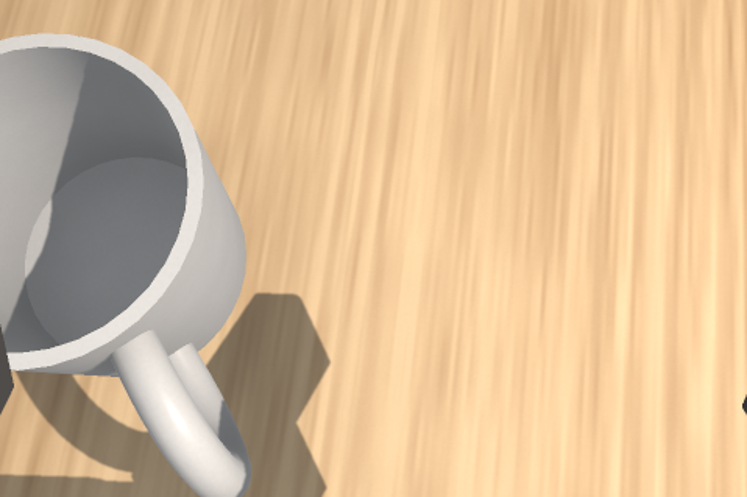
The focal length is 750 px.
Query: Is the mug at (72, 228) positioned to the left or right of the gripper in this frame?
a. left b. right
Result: a
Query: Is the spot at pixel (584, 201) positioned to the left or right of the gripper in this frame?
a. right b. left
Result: a
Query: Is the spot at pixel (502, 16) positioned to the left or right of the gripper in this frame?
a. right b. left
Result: a
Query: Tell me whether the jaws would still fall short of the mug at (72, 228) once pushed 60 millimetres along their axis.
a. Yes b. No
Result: a
